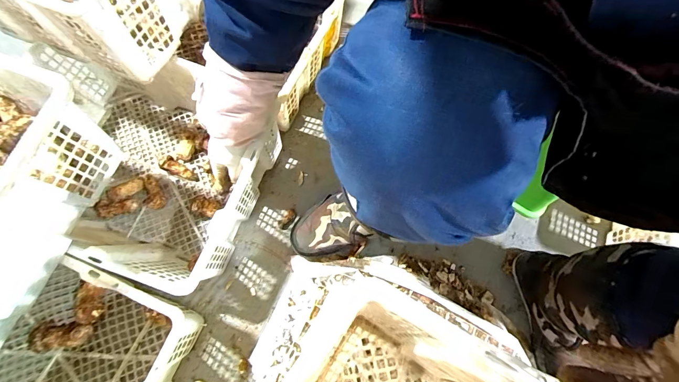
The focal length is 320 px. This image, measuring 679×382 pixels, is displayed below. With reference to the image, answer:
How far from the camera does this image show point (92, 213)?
615 mm

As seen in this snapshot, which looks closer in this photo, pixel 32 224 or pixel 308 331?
pixel 32 224

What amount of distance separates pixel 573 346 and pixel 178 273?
65.3 cm

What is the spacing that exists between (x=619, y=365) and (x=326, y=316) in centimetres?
38.7

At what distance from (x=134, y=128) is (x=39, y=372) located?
1.645 ft

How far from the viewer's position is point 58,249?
457mm

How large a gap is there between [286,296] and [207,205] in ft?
0.789

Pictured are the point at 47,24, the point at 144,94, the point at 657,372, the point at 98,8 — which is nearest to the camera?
the point at 657,372

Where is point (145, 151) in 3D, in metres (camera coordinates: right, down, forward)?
(-0.437, -0.089, 0.708)

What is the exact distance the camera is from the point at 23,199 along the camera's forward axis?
0.367m

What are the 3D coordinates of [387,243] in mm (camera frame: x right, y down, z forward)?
(99, 109, 651)

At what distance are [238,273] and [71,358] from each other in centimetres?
32.2

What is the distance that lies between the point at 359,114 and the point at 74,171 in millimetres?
458

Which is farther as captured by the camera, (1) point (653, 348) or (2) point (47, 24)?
(2) point (47, 24)

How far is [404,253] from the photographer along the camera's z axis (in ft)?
2.115

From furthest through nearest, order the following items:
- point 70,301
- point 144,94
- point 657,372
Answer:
point 144,94, point 70,301, point 657,372

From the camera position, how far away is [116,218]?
654mm

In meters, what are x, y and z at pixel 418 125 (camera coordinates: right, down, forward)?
(0.041, -0.034, 0.162)

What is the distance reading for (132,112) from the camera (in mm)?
731

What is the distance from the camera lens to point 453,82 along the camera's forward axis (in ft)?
0.517

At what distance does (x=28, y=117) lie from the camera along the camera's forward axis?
17.32 inches

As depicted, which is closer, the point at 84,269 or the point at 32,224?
the point at 32,224

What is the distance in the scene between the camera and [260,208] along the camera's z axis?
2.197 ft
